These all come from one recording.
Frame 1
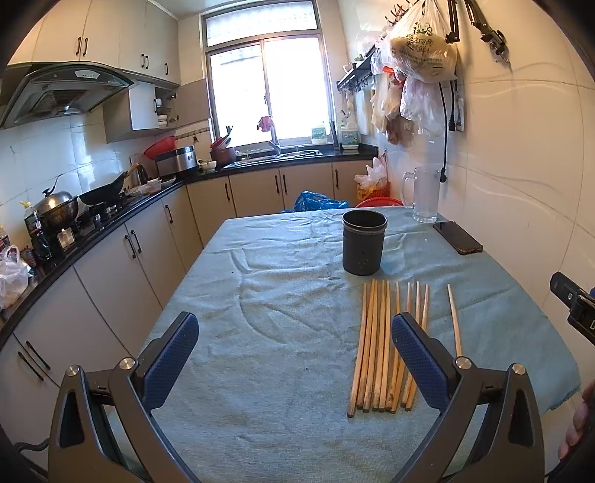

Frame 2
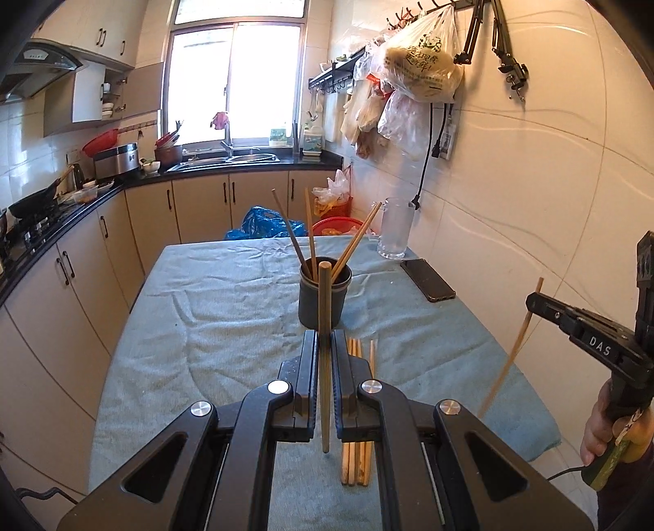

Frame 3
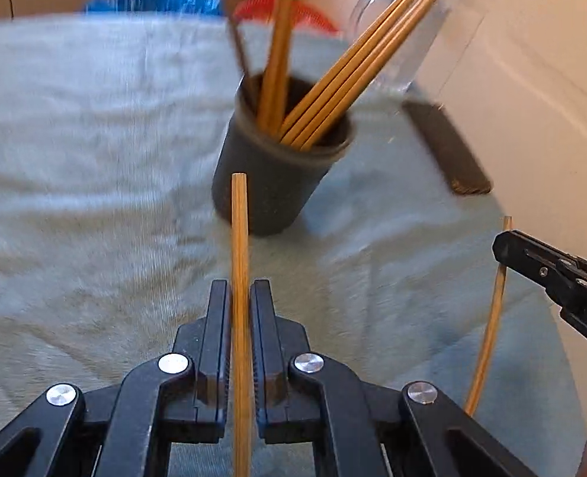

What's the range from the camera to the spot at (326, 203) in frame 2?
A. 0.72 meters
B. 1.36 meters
B
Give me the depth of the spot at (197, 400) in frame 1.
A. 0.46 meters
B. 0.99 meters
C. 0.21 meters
C
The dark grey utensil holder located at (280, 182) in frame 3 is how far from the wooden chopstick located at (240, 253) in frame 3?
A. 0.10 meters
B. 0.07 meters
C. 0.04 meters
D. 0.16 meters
A
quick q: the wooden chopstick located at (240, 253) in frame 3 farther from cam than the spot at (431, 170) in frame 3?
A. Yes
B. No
B
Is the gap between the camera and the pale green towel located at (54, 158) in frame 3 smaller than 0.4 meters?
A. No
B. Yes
B
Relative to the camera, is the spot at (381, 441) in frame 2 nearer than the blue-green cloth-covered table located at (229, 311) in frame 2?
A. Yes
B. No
A
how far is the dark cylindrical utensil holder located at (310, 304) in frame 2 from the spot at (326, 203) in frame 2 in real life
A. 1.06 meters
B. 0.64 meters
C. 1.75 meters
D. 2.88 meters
A
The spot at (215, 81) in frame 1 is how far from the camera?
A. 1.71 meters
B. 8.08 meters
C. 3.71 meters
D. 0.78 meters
A
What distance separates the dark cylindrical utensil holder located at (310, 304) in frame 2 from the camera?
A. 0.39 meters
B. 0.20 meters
A
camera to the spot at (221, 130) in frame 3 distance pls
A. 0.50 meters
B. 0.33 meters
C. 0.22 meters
B
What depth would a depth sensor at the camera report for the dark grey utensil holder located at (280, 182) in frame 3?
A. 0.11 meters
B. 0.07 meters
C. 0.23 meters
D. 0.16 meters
C
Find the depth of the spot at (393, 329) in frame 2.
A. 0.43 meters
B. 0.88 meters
A
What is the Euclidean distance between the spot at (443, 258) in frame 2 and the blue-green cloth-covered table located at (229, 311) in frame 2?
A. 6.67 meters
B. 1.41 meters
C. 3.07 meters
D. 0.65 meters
D
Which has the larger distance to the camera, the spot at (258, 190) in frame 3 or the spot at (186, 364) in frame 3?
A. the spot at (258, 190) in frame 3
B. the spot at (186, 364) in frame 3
A
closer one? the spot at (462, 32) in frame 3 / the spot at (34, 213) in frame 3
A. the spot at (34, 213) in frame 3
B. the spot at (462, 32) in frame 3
A
